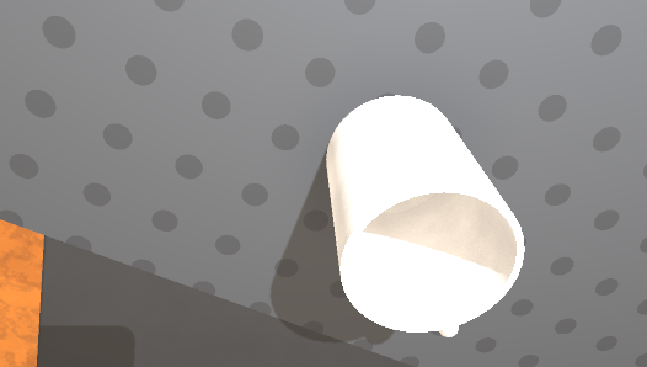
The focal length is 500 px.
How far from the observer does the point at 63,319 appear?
1.103ft

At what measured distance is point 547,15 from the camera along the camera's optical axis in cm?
25.6

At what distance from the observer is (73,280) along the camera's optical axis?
0.320 meters

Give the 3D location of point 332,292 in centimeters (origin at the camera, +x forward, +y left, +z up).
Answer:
(33.6, -0.6, -7.4)

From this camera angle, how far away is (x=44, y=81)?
258mm

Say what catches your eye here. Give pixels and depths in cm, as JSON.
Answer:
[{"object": "mug", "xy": [423, 237], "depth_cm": 27.6}]

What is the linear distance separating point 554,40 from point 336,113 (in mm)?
117

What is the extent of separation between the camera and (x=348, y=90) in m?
0.269

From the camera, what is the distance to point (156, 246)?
0.311m

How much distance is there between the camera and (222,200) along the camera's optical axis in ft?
0.975

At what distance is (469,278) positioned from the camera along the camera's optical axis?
23.3cm

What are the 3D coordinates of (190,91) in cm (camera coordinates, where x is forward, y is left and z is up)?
(26.5, 7.0, 4.8)

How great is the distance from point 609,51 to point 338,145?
14.9 centimetres
